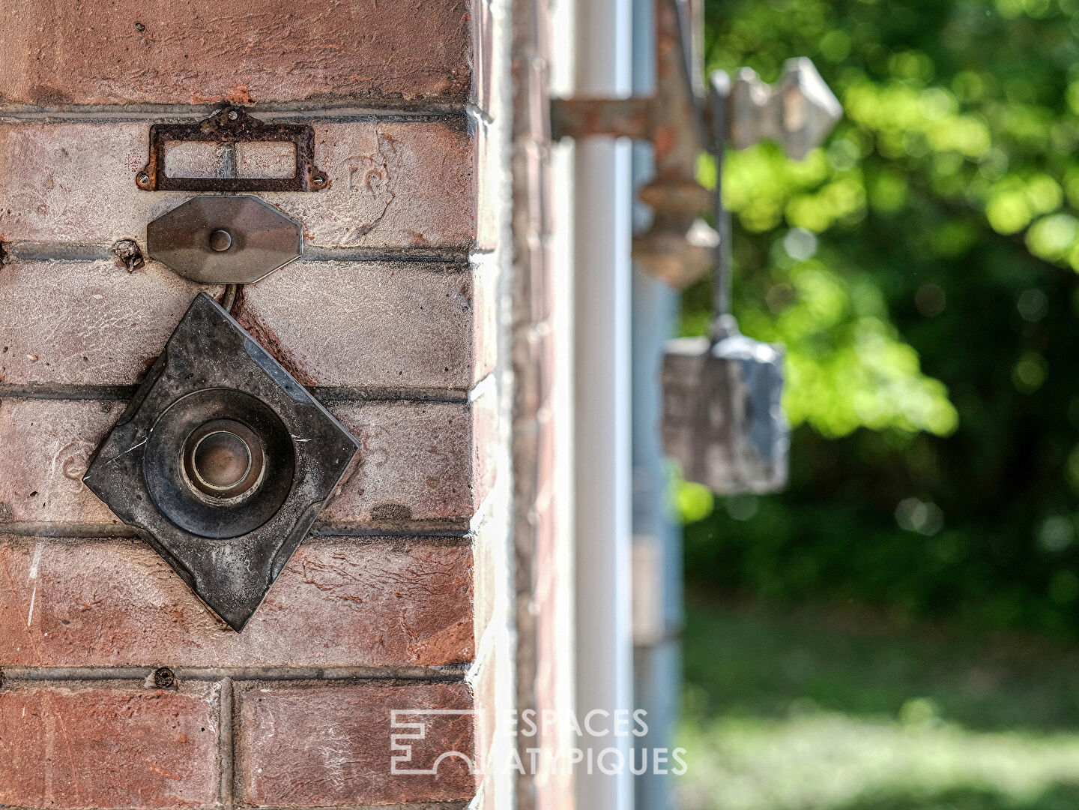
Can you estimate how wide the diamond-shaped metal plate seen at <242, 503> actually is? 129 millimetres.
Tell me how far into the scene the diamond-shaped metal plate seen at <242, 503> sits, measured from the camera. 793 millimetres.
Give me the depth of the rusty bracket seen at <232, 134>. 793 millimetres.
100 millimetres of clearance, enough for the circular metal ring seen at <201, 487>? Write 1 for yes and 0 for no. 1
